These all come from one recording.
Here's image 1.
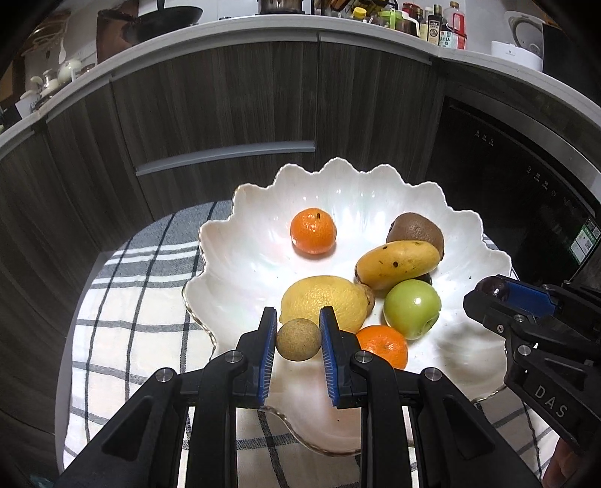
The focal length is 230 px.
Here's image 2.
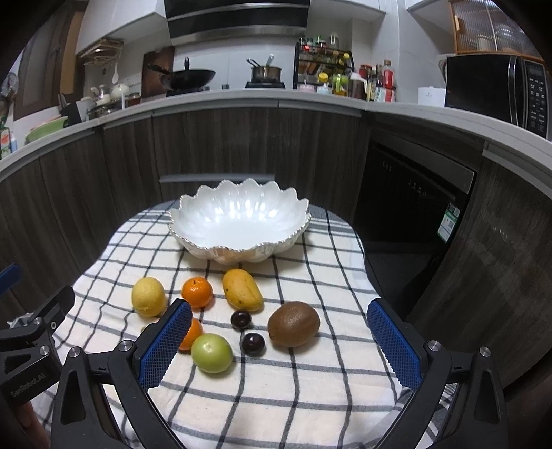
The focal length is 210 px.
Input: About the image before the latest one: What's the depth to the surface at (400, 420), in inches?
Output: 1.8
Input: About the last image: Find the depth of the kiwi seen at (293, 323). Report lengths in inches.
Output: 8.8
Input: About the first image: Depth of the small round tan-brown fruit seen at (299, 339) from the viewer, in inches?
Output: 4.1
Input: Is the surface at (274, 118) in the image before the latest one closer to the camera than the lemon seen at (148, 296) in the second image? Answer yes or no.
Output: No
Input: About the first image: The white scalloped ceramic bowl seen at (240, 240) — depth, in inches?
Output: 8.0
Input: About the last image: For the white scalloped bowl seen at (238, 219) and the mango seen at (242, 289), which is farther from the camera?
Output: white scalloped bowl
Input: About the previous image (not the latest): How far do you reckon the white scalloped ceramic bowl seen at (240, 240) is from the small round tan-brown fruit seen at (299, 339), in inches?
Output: 4.9
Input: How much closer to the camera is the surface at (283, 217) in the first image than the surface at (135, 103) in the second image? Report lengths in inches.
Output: 30.1
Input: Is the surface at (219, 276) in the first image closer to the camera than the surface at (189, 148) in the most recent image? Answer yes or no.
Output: Yes
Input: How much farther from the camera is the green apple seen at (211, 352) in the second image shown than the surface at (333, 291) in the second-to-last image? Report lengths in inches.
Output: 1.7
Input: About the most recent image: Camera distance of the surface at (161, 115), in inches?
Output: 28.7
